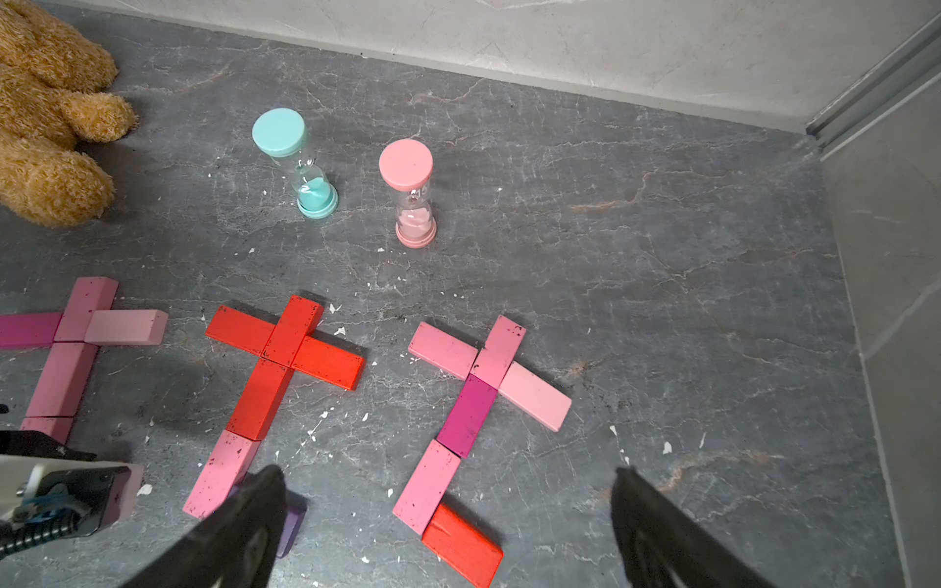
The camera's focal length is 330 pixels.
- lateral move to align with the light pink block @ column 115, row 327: Left by 316 millimeters
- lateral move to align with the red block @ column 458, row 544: Right by 3 millimeters
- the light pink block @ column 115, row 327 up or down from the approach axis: Down
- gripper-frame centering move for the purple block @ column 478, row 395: Right by 20 millimeters, down by 115 millimeters
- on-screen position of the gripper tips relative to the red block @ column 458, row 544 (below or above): Above
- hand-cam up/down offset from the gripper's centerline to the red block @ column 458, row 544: Down by 188 millimeters
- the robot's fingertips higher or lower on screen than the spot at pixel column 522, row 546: Higher
